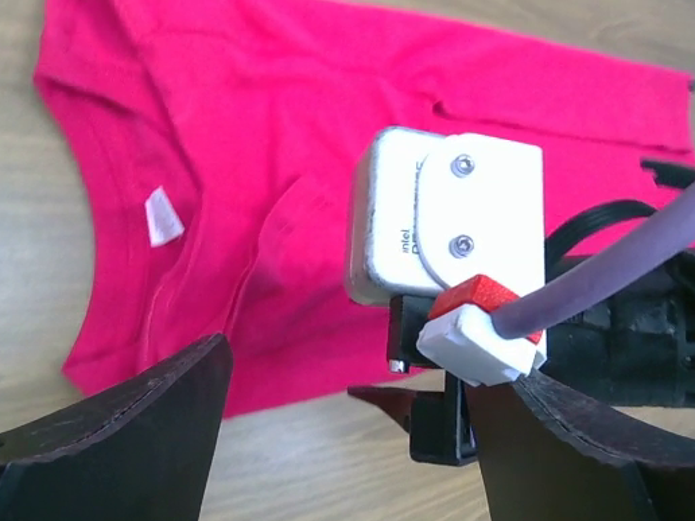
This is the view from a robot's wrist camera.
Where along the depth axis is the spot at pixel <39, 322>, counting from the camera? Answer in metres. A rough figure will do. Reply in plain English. Around 0.27 m.
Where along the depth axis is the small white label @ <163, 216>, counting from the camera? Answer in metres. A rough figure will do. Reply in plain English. Around 0.29 m.
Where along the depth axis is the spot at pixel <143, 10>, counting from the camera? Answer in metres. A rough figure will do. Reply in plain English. Around 0.29 m.
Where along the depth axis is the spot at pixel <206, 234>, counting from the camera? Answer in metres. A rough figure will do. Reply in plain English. Around 0.29 m.
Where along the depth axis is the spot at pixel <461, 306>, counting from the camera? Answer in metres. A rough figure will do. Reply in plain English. Around 0.10 m.
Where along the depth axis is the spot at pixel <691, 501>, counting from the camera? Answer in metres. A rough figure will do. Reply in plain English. Around 0.05 m.
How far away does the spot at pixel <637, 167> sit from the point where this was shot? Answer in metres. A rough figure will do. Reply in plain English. Looks like 0.56 m.
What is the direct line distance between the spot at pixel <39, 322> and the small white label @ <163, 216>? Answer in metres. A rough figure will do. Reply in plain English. Looks like 0.08 m.
